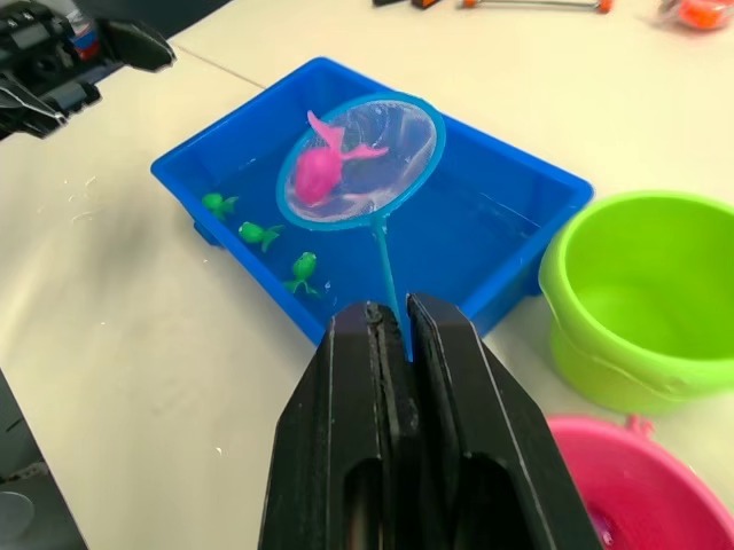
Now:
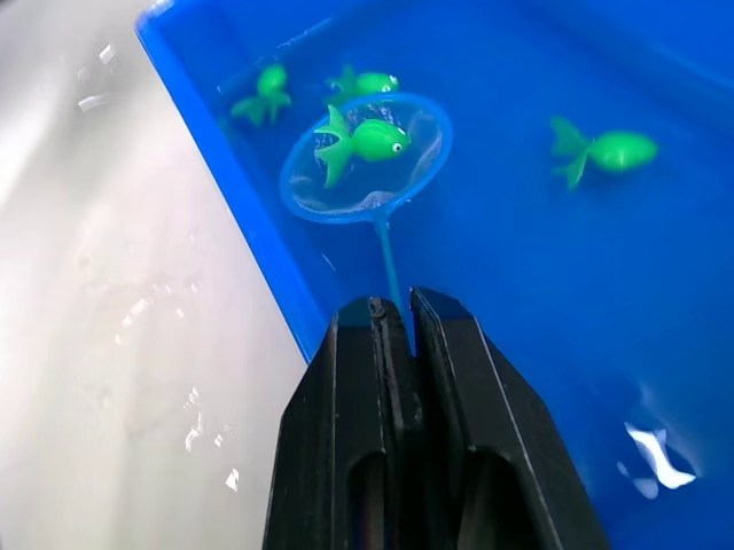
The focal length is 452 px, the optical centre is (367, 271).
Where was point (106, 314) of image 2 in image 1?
[134, 356]
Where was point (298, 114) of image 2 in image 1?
[255, 217]
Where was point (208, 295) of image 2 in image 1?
[208, 331]
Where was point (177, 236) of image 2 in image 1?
[178, 300]
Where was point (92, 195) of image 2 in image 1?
[103, 284]
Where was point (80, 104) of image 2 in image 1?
[77, 224]
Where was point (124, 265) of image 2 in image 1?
[141, 324]
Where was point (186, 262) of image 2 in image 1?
[189, 315]
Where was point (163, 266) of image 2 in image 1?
[172, 320]
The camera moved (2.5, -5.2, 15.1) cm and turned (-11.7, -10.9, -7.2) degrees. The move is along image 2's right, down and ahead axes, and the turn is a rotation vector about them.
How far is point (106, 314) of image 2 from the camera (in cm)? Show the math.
Match in image 1: (134, 356)
Lens distortion: small
Without the rotation = (134, 356) rotated by (11.7, 10.9, 7.2) degrees = (234, 238)
Shift in x = 234 − 106 = 128 px
Pixels from centre = 234 − 367 = -133 px
Depth = (focal length × move right − pixels from centre × move ahead) / shift = (452 × 2.5 − (-133) × 15.1) / 128 = (1130 − (-2008.3)) / 128 = 3138.3 / 128 = 24.5 cm
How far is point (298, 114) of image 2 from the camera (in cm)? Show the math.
Match in image 1: (255, 217)
Lens distortion: small
Without the rotation = (255, 217) rotated by (11.7, 10.9, 7.2) degrees = (354, 114)
Shift in x = 354 − 298 = 56 px
Pixels from centre = 354 − 367 = -13 px
Depth = (focal length × move right − pixels from centre × move ahead) / shift = (452 × 2.5 − (-13) × 15.1) / 56 = (1130 − (-196.3)) / 56 = 1326.3 / 56 = 23.7 cm
